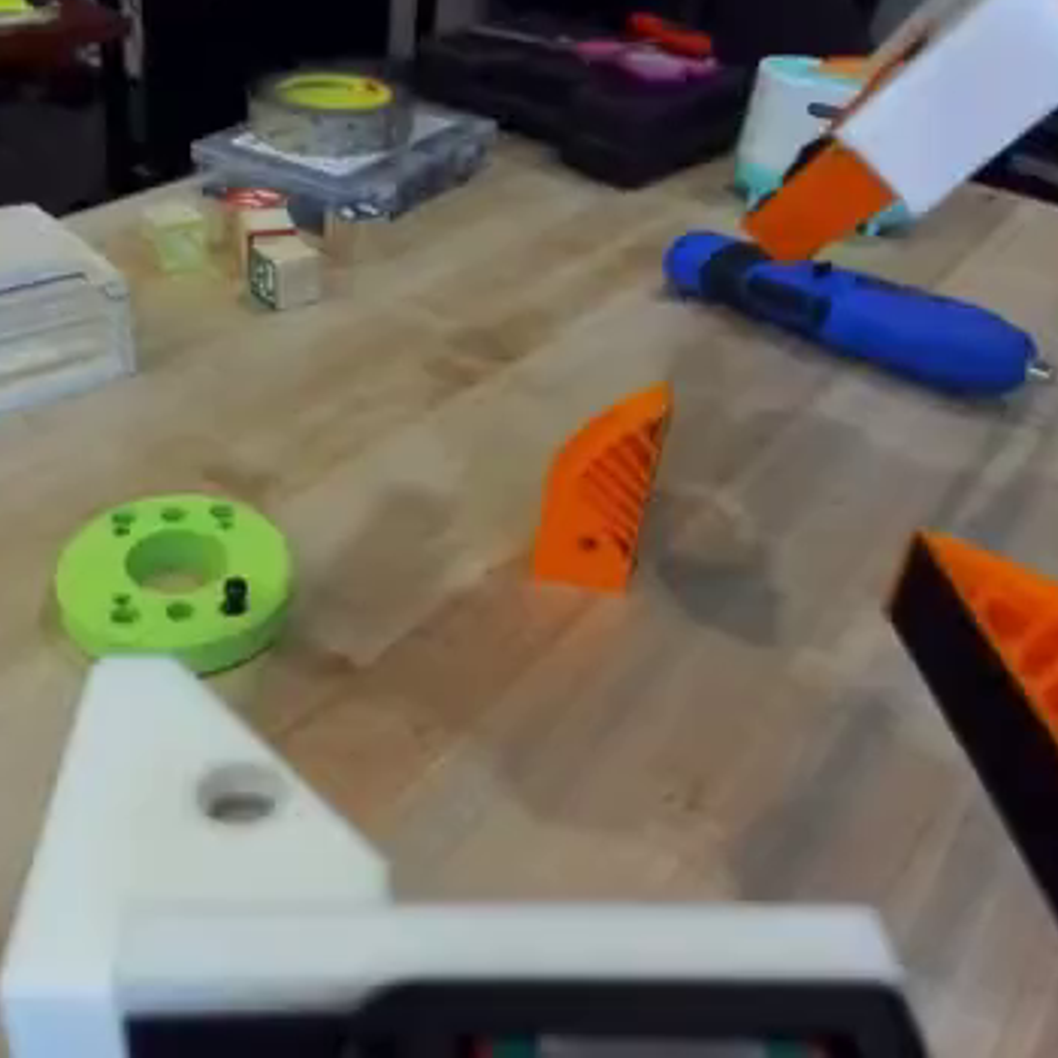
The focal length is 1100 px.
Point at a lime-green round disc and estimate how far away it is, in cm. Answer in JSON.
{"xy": [158, 557], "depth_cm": 42.8}
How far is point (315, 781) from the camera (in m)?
0.359
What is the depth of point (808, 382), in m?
0.591
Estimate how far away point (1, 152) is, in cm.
310.0
